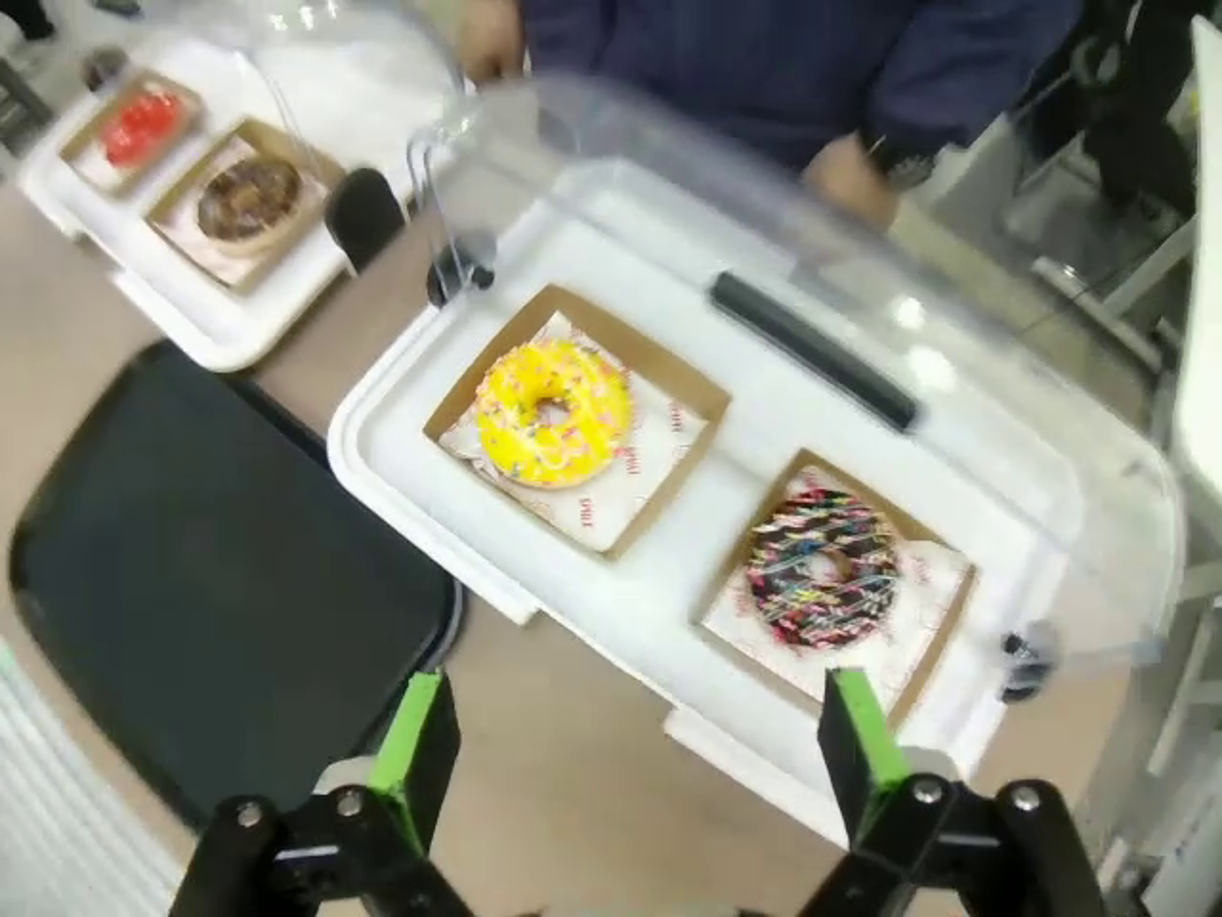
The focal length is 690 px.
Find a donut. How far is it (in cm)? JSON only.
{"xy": [554, 405], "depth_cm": 42.3}
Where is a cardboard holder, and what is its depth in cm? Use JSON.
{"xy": [646, 358], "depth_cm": 42.9}
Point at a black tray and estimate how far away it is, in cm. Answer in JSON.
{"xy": [235, 619], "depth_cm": 40.0}
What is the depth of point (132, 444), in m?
0.43
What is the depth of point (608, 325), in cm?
43.0
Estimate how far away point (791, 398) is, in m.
0.45
